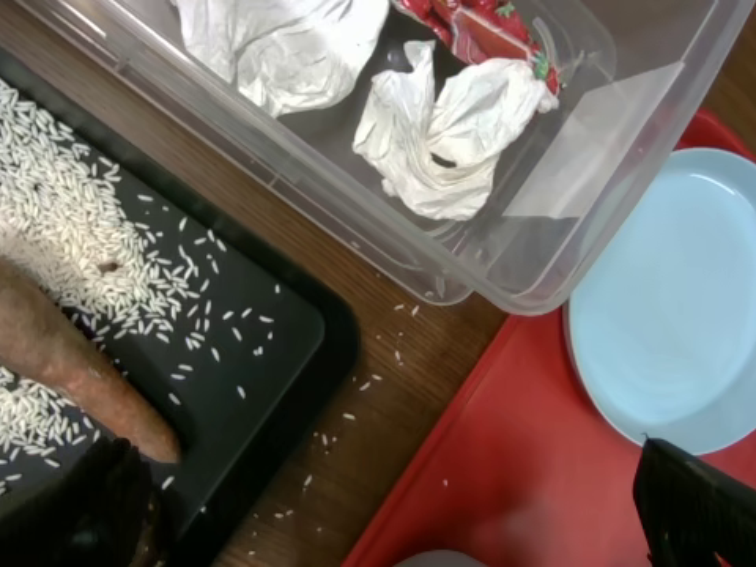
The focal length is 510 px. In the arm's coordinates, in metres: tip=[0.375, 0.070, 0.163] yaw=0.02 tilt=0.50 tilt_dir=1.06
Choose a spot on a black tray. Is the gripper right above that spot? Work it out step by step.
Black tray: pixel (266, 363)
Spot straight below the gripper: (298, 340)
Gap right in the picture ≈ -0.015 m
Gap up in the picture ≈ -0.011 m
Picture right, in the arm's axes = (cos(yaw), sin(yaw)) = (cos(0.02), sin(0.02)) = (1.000, 0.020)
Picture up, in the arm's axes = (-sin(yaw), cos(yaw)) = (-0.020, 1.000)
Move = gap right × picture right + gap up × picture up = -0.015 × (1.000, 0.020) + (-0.011) × (-0.020, 1.000) = (-0.015, -0.011) m
Goal = tip + move = (0.375, 0.070) + (-0.015, -0.011) = (0.360, 0.059) m
Distance to move = √((-0.015)² + (-0.011)²) = 0.019 m
Lined up (within 0.02 m)? 0.019 < 0.02, so yes
